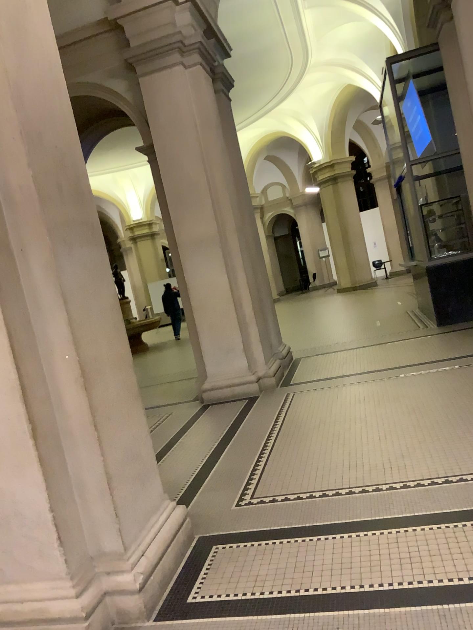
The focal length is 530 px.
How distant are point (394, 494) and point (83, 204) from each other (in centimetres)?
232

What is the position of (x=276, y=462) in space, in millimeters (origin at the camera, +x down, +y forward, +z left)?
(1135, 3854, -298)

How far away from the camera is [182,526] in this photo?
293 centimetres

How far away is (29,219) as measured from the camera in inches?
91.8

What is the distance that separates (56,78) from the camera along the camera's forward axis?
267cm

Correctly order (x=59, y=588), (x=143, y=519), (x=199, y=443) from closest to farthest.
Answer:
(x=59, y=588) < (x=143, y=519) < (x=199, y=443)

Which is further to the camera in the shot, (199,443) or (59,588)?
(199,443)

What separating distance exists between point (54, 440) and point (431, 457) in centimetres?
231

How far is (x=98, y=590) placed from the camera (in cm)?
231

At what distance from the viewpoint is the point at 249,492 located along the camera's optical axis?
3.42m

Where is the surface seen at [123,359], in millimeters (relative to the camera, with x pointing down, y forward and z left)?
(272, 2791, 596)

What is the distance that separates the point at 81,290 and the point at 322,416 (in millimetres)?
2877

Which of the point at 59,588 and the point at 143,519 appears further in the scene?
the point at 143,519

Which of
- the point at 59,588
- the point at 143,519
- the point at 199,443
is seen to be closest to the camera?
the point at 59,588

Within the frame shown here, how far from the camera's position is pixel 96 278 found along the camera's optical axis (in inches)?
107

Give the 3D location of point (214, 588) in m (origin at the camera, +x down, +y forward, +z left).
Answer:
(1.30, 2.43, 0.10)

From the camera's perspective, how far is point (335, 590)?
223 centimetres

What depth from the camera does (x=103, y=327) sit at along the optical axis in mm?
2652

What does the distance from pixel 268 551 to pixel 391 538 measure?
61 cm

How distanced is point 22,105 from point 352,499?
2.68 meters

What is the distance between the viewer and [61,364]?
2.36 m

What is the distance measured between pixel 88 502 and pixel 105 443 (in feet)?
0.89
